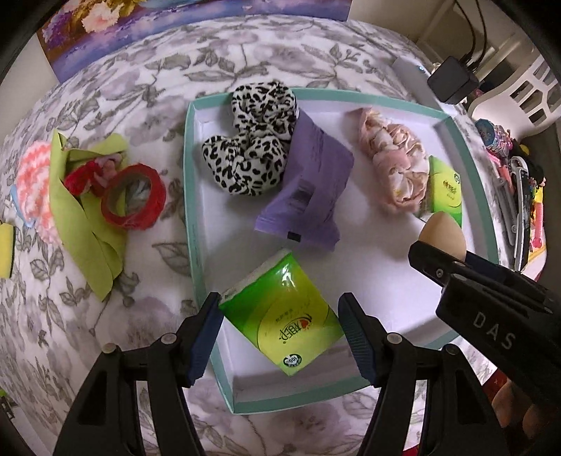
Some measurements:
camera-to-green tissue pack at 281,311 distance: 10 cm
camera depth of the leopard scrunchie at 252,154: 13 cm
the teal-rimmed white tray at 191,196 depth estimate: 13 cm
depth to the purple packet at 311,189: 12 cm
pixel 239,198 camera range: 16 cm
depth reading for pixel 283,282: 10 cm
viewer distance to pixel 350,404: 14 cm
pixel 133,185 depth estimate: 15 cm
